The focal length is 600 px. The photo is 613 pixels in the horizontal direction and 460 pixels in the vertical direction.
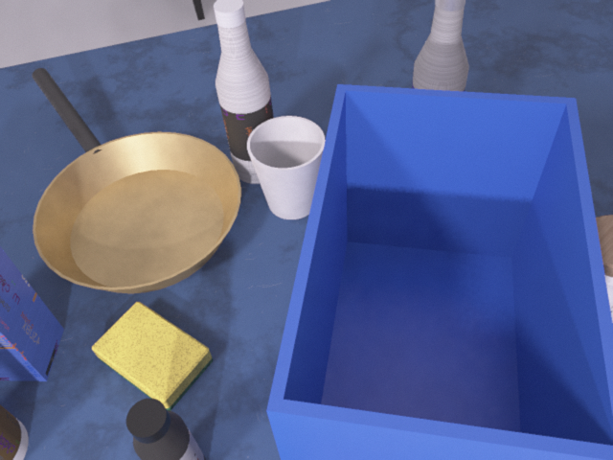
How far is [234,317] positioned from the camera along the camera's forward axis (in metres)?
0.64

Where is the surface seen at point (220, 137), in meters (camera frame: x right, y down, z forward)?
(-0.118, -0.127, 0.818)

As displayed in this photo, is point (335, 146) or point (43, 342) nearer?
point (335, 146)

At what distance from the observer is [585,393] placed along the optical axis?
378mm

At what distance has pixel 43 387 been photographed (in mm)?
602

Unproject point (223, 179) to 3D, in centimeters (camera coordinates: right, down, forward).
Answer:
(-10.2, -6.2, 73.4)

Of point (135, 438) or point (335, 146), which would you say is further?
point (335, 146)

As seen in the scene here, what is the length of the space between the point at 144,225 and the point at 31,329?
191mm

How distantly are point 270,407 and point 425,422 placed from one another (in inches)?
3.49

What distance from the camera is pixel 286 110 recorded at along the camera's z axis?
0.84 m

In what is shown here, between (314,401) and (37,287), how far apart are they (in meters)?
0.36

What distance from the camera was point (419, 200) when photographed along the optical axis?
615mm

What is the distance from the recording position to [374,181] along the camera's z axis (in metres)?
0.60

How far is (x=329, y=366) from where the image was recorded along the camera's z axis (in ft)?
1.95

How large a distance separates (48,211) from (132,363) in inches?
9.33

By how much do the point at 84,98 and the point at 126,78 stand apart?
0.232 ft

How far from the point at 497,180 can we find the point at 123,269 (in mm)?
419

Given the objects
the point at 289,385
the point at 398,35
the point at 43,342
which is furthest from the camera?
the point at 398,35

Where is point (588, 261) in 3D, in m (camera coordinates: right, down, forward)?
(0.188, 0.021, 0.397)

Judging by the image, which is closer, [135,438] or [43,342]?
[135,438]

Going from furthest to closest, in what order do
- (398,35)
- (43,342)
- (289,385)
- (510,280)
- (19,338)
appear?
(398,35), (510,280), (43,342), (19,338), (289,385)

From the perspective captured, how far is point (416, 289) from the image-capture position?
64.3 cm

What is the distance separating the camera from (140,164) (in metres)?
0.78
